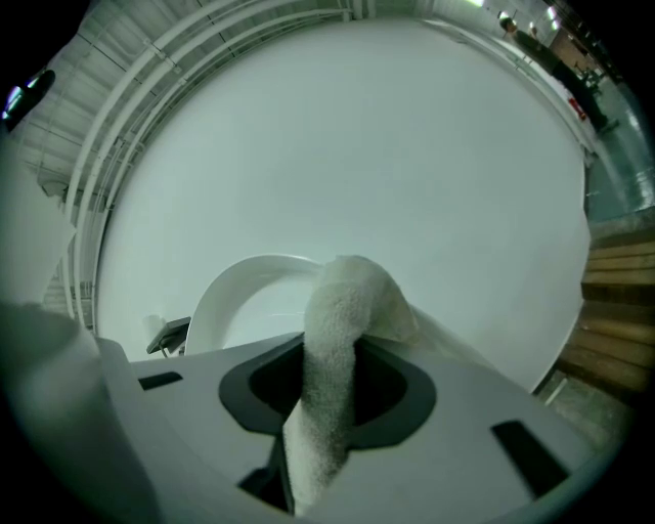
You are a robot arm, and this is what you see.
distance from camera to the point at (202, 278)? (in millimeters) ~291 millimeters
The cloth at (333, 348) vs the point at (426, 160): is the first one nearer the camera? Yep
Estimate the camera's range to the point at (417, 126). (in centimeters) ~24.9 centimeters
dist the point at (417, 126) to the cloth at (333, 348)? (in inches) ~16.7 inches
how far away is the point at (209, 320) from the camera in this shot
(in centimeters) ~18.6 centimeters
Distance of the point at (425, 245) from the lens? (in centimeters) ~22.4 centimeters
